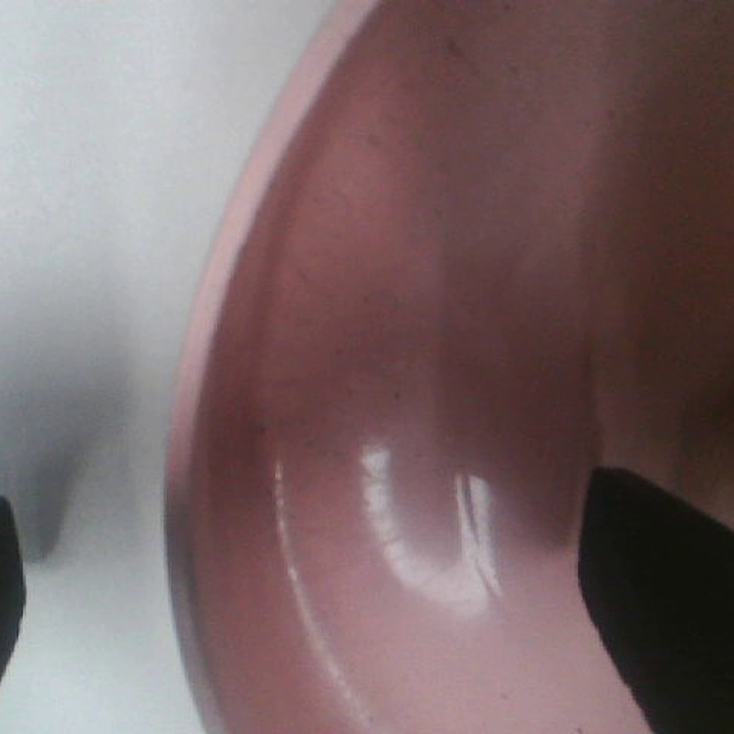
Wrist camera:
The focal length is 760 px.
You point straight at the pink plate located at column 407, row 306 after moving 18 mm right and 36 mm up.
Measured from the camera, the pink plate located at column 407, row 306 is 114 mm away.
